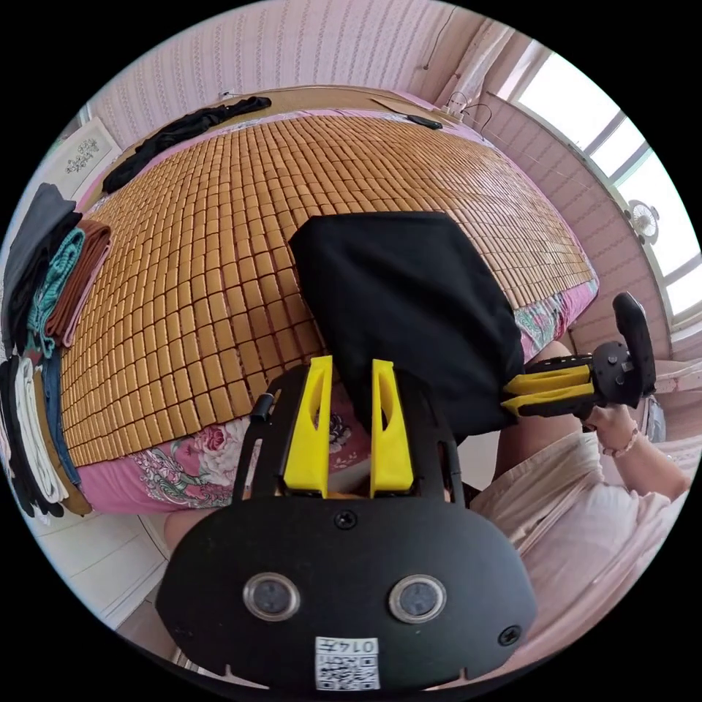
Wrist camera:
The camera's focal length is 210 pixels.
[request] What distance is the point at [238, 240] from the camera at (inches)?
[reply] About 10.2 in.
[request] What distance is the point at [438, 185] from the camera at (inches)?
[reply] About 14.5 in.
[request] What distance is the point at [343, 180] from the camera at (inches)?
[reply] About 13.0 in.
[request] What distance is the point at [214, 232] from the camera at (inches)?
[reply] About 10.1 in.
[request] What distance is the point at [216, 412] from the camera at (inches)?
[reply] About 8.1 in.
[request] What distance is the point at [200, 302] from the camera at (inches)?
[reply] About 9.0 in.
